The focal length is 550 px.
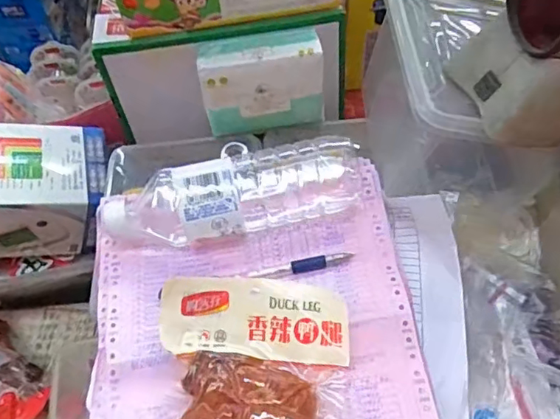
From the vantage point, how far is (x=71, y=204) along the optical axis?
0.56 metres

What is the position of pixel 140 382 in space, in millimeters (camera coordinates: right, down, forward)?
(-107, 133, 421)

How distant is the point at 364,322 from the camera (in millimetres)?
424

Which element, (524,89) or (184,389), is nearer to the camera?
(524,89)

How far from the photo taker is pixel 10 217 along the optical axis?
1.812 ft

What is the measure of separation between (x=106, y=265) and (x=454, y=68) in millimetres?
330

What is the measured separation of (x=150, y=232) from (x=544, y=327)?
34.9cm

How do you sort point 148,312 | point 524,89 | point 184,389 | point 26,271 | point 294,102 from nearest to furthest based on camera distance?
point 524,89, point 184,389, point 148,312, point 294,102, point 26,271

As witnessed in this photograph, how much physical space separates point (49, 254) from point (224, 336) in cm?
32.1

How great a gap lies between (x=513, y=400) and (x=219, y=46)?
402mm

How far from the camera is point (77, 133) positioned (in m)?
0.59

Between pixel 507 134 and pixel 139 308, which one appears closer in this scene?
pixel 507 134

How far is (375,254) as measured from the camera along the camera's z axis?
459 mm

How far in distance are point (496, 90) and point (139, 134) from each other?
365 millimetres

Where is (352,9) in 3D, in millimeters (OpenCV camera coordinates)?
(77, -212, 582)

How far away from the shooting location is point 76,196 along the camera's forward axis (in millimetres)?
562

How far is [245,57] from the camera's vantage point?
0.50 meters

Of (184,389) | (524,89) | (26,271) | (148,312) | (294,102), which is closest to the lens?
(524,89)

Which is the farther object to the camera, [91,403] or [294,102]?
[294,102]

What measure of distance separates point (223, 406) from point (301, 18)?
359 millimetres

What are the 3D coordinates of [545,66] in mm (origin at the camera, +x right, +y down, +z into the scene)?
(174, -94, 358)

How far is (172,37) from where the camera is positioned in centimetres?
52.5

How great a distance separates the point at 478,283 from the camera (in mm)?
498
